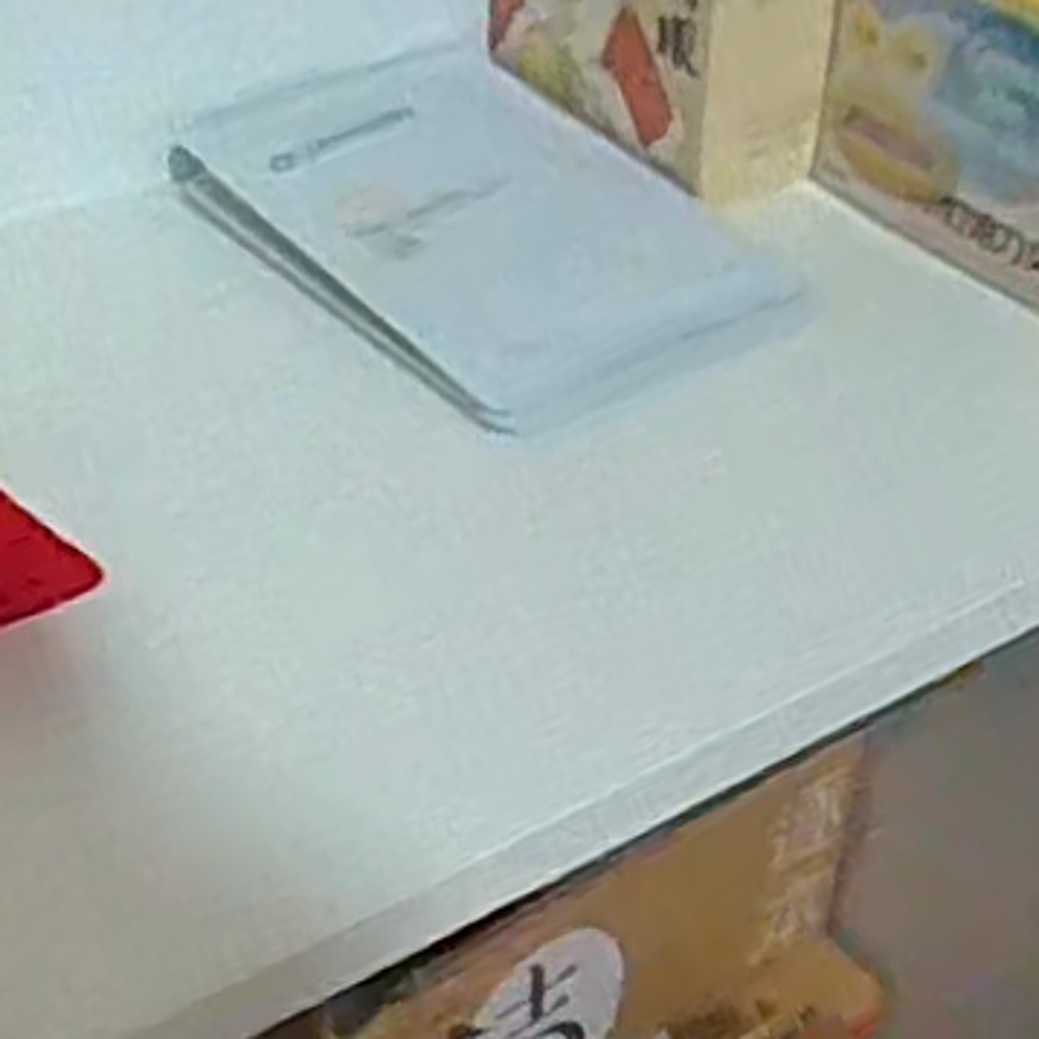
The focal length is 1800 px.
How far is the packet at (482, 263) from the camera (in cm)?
50.5
